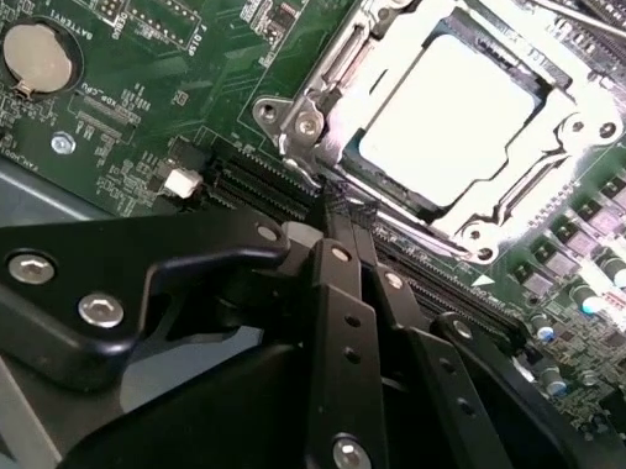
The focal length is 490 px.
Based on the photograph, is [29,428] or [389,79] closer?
[29,428]

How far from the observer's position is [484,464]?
0.071 m

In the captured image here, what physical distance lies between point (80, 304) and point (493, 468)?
0.213ft

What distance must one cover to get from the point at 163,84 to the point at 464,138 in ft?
0.312

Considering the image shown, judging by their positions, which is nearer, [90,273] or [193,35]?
[90,273]

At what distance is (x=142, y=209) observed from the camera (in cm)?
17.4

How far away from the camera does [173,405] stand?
0.219ft

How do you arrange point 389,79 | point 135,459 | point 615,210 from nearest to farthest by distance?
1. point 135,459
2. point 389,79
3. point 615,210

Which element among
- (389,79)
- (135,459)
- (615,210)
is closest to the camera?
(135,459)

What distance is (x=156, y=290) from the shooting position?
0.087 m

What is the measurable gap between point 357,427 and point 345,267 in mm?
49

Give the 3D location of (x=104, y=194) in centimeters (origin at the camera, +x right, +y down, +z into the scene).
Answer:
(-7.4, -1.4, 17.1)

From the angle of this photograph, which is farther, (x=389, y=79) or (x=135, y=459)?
(x=389, y=79)

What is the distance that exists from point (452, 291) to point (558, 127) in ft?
0.224

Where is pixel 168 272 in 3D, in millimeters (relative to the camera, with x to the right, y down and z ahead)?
(-26, 7, 88)

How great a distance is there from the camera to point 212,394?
0.071m

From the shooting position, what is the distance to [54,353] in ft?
0.214

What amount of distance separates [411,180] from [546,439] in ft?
0.294

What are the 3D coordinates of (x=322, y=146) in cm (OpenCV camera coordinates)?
(0.3, -2.8, 15.6)

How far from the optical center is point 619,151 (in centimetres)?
16.4

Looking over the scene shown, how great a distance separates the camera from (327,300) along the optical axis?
0.094 metres

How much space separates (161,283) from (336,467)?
46 mm

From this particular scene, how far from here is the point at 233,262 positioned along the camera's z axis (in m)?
0.102
